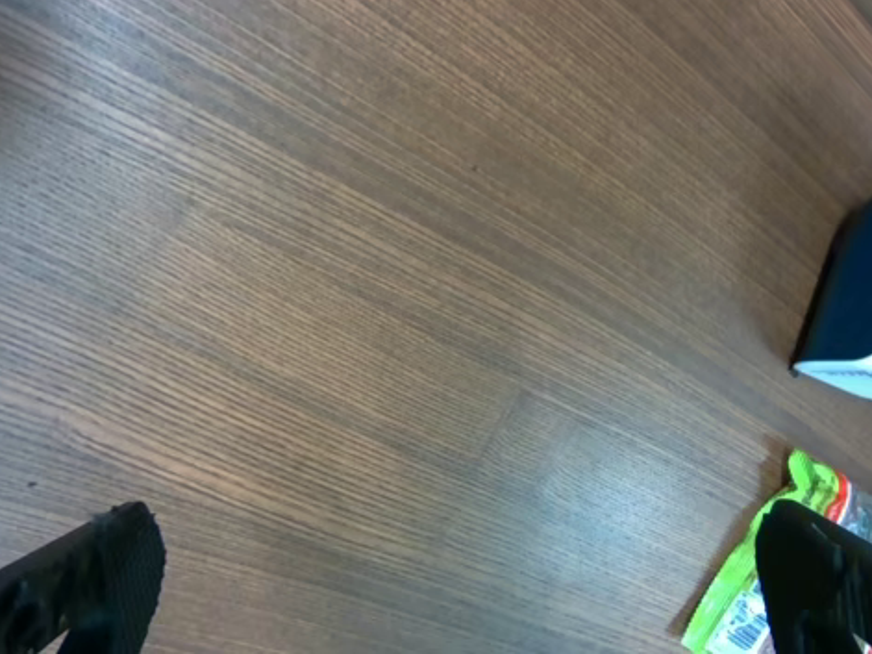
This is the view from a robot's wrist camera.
To center on the green packet, the arm must translate right.
The axial distance from the jaws to the green packet is 16.2 centimeters.
